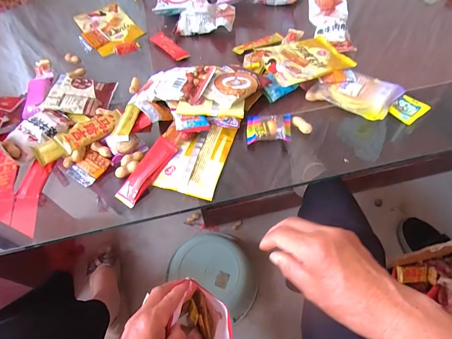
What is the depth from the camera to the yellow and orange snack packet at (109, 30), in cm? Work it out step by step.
Edges: (88, 12), (126, 52)
Actual span across the view ≈ 11.6 cm
Span in the image = √((126 − 88)² + (52 − 12)²) = 55 px
Focal length ≈ 280 px
Depth = focal length × actual span ÷ span in the image = 280 × 11.6 ÷ 55 = 59.1 cm
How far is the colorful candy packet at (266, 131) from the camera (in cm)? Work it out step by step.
Edges: (246, 130), (290, 128)
Actual span across the view ≈ 6.7 cm
Span in the image = √((290 − 246)² + (130 − 128)²) = 44 px
Depth = focal length × actual span ÷ span in the image = 280 × 6.7 ÷ 44 = 42.6 cm
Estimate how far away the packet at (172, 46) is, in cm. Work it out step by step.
Edges: (154, 34), (185, 59)
Actual span across the view ≈ 7.9 cm
Span in the image = √((185 − 154)² + (59 − 34)²) = 40 px
Depth = focal length × actual span ÷ span in the image = 280 × 7.9 ÷ 40 = 55.3 cm
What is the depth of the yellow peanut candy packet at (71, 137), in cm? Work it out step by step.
Edges: (37, 160), (120, 112)
Actual span across the view ≈ 13.9 cm
Span in the image = √((120 − 37)² + (160 − 112)²) = 96 px
Depth = focal length × actual span ÷ span in the image = 280 × 13.9 ÷ 96 = 40.5 cm
